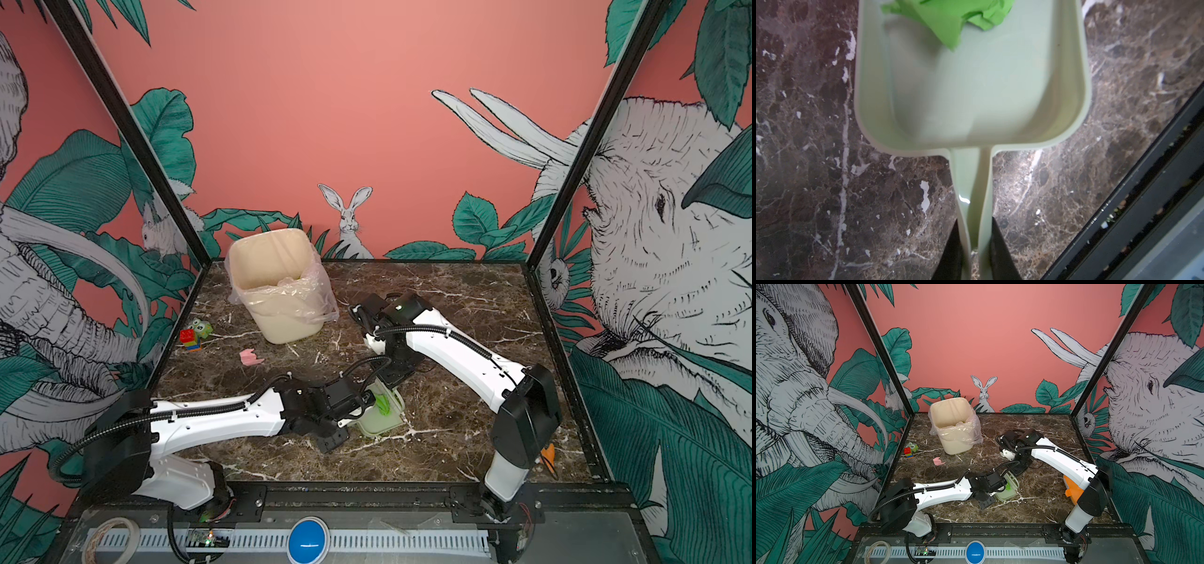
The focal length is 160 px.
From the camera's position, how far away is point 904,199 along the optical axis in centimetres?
15.3

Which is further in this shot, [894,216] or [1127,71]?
[894,216]

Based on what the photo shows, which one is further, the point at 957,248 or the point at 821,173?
the point at 821,173

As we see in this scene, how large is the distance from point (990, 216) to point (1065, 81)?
8.2 centimetres

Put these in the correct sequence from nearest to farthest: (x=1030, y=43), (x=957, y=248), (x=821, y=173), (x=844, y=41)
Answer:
(x=957, y=248) < (x=1030, y=43) < (x=844, y=41) < (x=821, y=173)

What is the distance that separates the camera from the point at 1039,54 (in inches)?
4.08

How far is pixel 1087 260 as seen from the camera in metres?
0.15

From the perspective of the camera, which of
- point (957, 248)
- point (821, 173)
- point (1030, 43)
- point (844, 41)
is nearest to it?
point (957, 248)

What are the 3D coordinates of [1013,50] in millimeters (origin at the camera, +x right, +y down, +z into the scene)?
(25, -53, 106)

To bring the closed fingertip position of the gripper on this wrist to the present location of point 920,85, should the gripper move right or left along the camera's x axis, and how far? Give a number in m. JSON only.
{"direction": "left", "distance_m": 0.037}

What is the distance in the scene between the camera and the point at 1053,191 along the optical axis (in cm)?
13.9

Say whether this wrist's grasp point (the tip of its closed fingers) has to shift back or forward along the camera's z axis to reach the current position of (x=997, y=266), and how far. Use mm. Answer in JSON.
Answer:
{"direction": "back", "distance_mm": 35}

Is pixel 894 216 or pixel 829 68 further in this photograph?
pixel 894 216

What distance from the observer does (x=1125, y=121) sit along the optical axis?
0.12m

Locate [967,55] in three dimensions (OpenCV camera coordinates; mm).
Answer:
(-6, -51, 108)

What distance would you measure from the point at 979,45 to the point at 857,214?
18.9 centimetres

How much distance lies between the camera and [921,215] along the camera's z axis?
0.15 metres

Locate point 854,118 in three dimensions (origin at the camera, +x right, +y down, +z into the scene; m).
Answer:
(-0.109, -0.014, 0.141)

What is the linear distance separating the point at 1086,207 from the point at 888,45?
20.0cm

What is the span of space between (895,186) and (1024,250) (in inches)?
5.40

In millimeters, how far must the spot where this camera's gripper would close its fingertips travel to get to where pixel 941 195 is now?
63

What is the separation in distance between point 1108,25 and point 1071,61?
0.196ft

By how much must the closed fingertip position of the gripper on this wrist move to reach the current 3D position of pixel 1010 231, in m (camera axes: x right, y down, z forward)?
(0.034, 0.034, 0.055)

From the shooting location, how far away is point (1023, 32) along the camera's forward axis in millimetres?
105

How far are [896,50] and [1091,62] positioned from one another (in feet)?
0.47

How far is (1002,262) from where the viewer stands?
61 mm

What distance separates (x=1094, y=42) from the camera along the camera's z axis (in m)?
0.12
